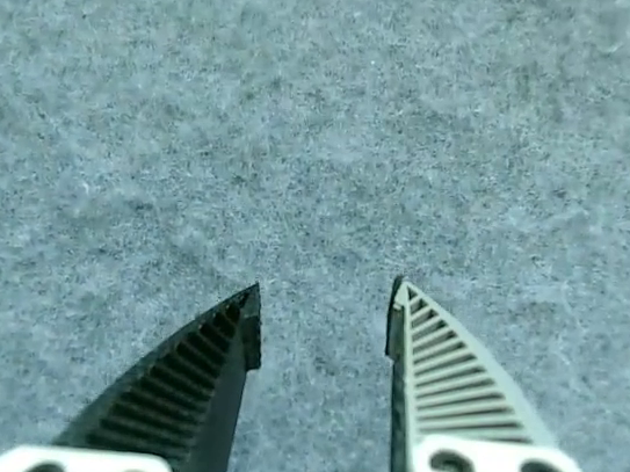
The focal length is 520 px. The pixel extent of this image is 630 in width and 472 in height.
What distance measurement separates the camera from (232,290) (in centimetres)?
14.9

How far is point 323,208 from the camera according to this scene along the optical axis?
0.156 meters

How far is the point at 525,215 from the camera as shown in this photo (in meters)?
0.163

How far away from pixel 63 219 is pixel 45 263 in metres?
0.013

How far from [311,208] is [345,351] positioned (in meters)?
0.043

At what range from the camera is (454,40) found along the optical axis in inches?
6.65

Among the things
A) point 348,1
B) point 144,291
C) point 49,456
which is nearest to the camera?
point 49,456

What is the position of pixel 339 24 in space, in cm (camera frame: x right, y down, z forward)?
(0.8, -6.7, 16.5)

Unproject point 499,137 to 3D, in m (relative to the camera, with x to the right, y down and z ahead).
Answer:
(0.057, -0.031, 0.166)

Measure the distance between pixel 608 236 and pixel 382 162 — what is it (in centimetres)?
7.3

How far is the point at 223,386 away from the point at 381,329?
0.206 feet

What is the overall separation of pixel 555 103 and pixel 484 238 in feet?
0.165

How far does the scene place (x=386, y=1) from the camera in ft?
0.553

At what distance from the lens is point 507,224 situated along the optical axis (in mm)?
162

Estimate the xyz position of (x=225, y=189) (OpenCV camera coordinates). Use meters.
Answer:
(-0.026, -0.014, 0.154)

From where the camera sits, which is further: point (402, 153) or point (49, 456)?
point (402, 153)

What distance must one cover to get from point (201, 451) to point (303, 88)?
0.365ft

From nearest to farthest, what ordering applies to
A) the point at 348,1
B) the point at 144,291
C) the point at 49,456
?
the point at 49,456, the point at 144,291, the point at 348,1

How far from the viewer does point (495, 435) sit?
0.084m

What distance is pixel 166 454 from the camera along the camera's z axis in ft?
0.260

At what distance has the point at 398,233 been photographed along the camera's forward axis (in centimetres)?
15.7

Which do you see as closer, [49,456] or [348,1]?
[49,456]
